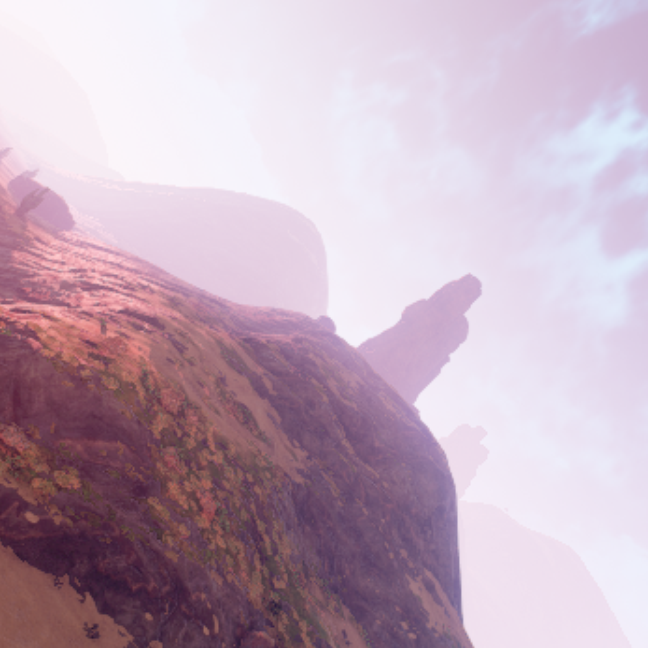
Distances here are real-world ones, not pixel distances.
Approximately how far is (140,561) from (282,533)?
15.4 meters

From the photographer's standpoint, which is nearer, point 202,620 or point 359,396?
point 202,620

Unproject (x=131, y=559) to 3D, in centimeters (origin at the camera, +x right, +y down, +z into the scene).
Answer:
(-741, 915, 2379)

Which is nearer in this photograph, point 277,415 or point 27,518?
point 27,518

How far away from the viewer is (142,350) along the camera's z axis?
36438 mm

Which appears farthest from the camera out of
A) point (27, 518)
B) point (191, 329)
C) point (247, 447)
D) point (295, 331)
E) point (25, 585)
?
point (295, 331)

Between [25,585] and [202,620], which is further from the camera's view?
[202,620]

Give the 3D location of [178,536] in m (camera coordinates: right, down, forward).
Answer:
(-6.28, 9.28, 26.55)

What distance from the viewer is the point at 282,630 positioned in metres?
31.1

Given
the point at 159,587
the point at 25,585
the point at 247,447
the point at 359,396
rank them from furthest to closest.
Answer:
the point at 359,396 > the point at 247,447 > the point at 159,587 > the point at 25,585

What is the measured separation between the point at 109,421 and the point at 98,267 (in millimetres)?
35180

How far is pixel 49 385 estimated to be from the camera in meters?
25.9

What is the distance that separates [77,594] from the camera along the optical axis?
71.2 feet

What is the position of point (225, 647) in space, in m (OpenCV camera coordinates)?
(-4.15, 13.77, 25.88)

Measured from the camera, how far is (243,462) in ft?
122

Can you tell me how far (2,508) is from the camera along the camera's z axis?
20821 millimetres

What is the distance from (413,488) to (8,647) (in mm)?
47292

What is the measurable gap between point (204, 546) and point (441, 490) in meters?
41.6

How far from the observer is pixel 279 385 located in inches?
2139

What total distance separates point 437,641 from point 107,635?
3371 cm

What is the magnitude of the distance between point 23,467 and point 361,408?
45.0 m

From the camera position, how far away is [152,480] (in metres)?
27.7

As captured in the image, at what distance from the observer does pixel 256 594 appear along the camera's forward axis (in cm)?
3019
